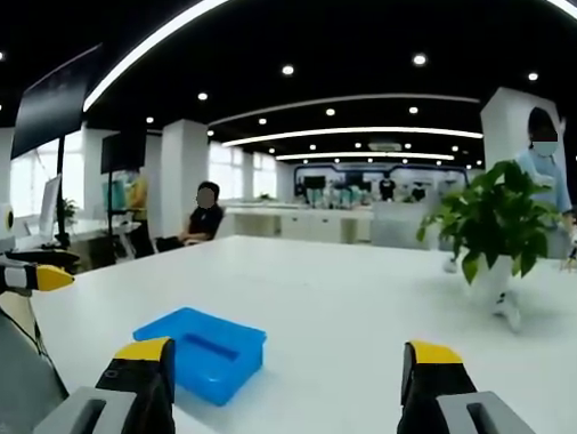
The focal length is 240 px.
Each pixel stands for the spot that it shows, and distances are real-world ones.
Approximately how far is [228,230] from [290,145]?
302.4 centimetres

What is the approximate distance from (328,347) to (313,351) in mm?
28

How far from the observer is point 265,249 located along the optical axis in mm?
1081

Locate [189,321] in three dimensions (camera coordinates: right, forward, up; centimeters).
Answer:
(-16.9, 35.9, -17.8)

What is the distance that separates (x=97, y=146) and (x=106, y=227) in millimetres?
2721

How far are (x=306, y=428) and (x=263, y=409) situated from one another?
5.8cm

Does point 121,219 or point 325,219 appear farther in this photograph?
point 325,219

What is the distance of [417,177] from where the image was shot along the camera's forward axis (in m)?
4.771

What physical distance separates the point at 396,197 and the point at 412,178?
567 mm

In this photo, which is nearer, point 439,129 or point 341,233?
point 341,233

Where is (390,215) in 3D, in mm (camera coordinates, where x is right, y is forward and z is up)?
(787, 1739, 18)

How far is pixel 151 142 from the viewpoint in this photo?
4319 mm

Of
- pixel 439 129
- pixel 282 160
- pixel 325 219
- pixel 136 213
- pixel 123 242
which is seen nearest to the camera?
pixel 123 242

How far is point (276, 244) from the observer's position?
1168mm

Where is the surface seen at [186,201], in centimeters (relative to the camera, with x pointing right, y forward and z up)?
(-185.0, 408.3, 29.0)

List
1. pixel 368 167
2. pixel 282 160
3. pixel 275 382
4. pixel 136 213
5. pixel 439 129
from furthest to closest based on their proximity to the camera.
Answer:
pixel 282 160 → pixel 368 167 → pixel 439 129 → pixel 136 213 → pixel 275 382

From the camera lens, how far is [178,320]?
349 mm

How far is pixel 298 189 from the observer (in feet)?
18.400

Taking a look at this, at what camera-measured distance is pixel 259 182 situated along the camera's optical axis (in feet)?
18.643

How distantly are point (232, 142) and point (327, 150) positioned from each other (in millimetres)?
2233

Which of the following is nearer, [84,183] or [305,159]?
[84,183]

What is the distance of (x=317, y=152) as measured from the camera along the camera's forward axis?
5.332m

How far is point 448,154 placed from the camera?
4411mm
